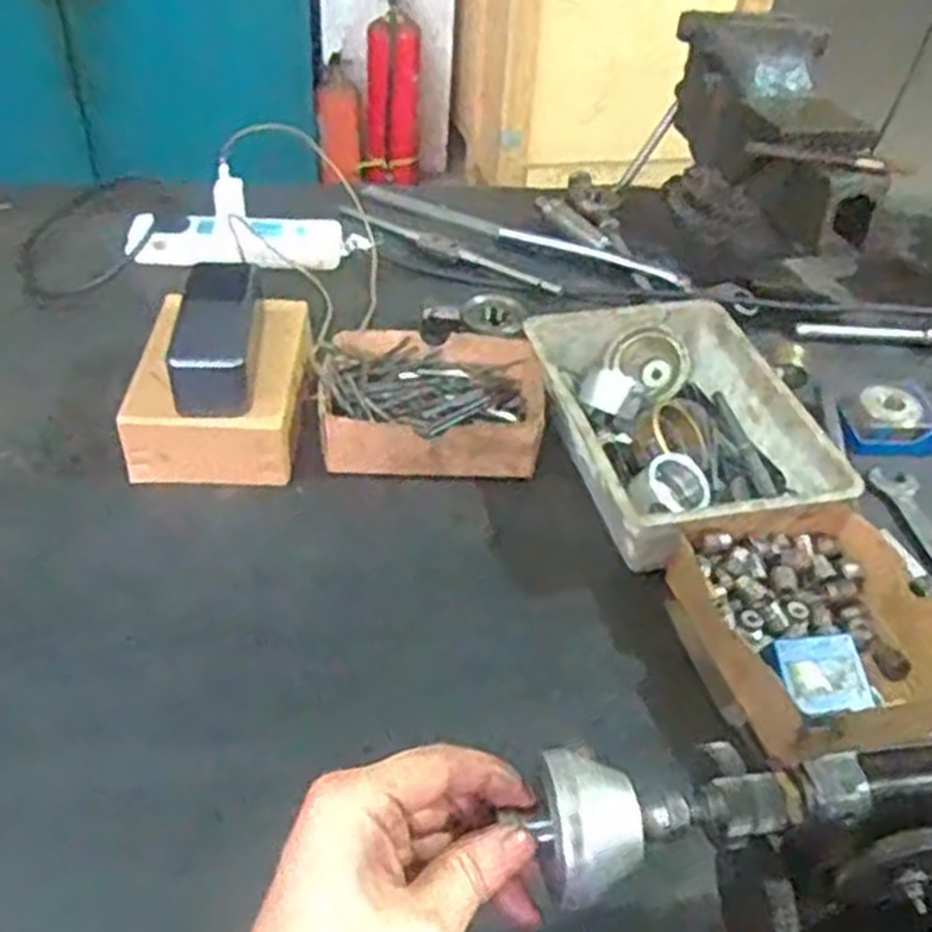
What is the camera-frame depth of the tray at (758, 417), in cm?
71.6
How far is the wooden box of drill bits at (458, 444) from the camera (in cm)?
74.6
